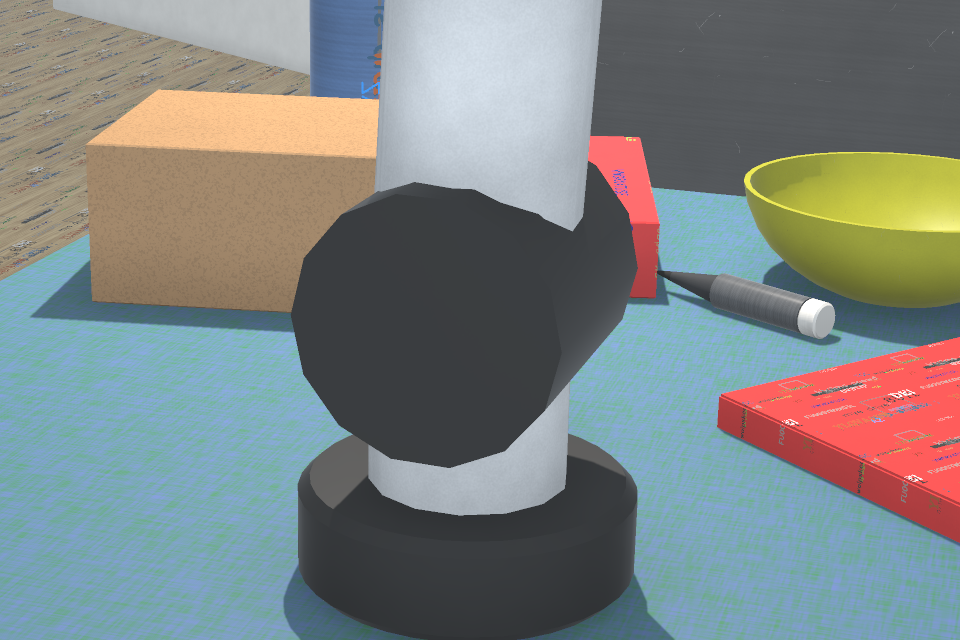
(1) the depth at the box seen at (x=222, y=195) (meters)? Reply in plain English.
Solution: The camera sees the box seen at (x=222, y=195) at a depth of 0.903 m.
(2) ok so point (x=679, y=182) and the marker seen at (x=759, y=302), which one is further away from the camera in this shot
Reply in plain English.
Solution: Between point (x=679, y=182) and the marker seen at (x=759, y=302), the one lying at greater depth is point (x=679, y=182).
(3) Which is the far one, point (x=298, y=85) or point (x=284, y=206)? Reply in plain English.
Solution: Seen from the camera, of point (x=298, y=85) and point (x=284, y=206) the further one is point (x=298, y=85).
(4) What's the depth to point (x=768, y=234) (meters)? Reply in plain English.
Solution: The distance from the camera to point (x=768, y=234) is 0.951 m.
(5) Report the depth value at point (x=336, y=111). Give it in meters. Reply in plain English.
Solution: Relative to the camera, point (x=336, y=111) sits at a depth of 0.981 m.
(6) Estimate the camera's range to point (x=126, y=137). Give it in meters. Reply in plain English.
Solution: Point (x=126, y=137) is at a depth of 0.915 m.
